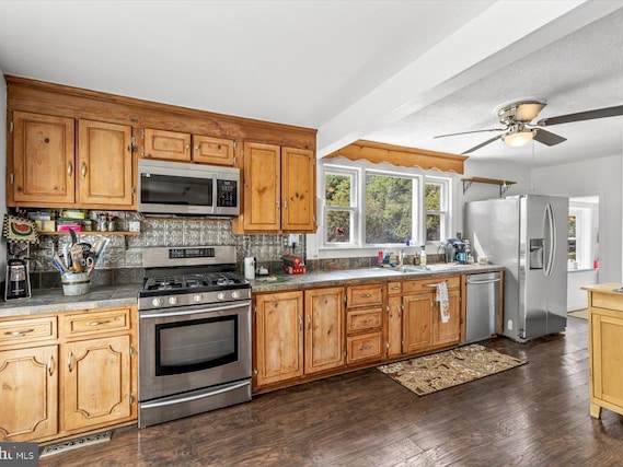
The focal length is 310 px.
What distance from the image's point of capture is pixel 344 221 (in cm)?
390

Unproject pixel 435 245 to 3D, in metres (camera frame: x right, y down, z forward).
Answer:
(1.77, 0.17, 4.48)

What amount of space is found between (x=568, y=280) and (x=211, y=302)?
560 centimetres

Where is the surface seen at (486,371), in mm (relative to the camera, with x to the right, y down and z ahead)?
(1700, 1340, 3035)

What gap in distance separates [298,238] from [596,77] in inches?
109

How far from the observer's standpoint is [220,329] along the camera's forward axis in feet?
8.08

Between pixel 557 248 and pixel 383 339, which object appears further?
pixel 557 248

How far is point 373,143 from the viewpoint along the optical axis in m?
3.83

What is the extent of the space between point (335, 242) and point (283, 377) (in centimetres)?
168

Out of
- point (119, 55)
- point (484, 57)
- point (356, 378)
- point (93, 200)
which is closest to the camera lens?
point (484, 57)

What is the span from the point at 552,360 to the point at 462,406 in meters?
1.61

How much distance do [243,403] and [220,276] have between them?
1.05m

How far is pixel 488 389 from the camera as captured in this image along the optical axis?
2.69 metres

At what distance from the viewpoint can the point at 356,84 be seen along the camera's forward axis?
229 cm

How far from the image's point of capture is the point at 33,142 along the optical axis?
2267 mm

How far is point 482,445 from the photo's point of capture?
6.52 feet

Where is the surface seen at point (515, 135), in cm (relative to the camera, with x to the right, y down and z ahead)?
(177, -85, 272)

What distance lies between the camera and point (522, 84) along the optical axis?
7.68 feet

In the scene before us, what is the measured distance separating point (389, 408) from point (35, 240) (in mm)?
2943

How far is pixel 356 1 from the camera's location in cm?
146

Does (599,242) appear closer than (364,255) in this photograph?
No

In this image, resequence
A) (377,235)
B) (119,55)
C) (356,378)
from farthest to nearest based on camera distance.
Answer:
1. (377,235)
2. (356,378)
3. (119,55)

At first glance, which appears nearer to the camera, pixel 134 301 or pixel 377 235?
pixel 134 301
